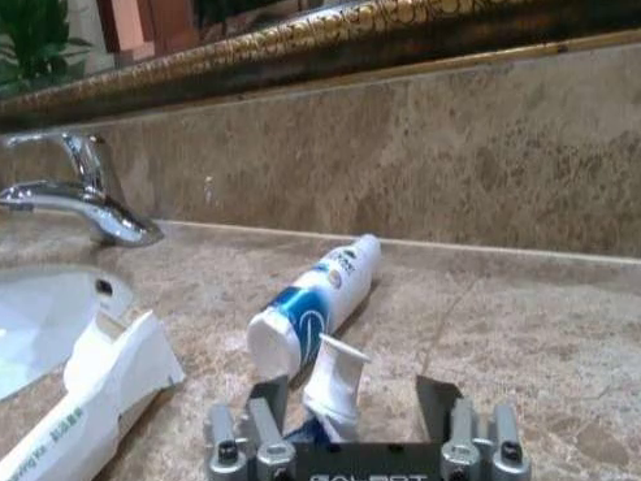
dist the chrome faucet located at x=76, y=198 to the small blue-labelled bottle located at x=310, y=303 (centimeters): 43.4
dist the crumpled white paper sleeve located at x=69, y=425 to the spot at pixel x=371, y=303 (centimeters): 21.1
dist the tiny white tube located at x=336, y=384 to the spot at pixel x=545, y=120 (centimeters): 25.5
dist the spot at pixel x=351, y=423 to the spot at pixel x=99, y=22 (centimeters): 175.2
dist the spot at pixel x=154, y=82 to the spot at pixel x=555, y=57 (centimeters): 49.5
greater camera distance (the crumpled white paper sleeve located at x=69, y=425, the spot at pixel x=99, y=22): spot at pixel x=99, y=22
extra camera distance the spot at pixel x=154, y=82 compared to the spot at pixel x=351, y=423 (centimeters): 39.6
the small blue-labelled bottle located at x=310, y=303 distance from lens (centimeters): 27.1
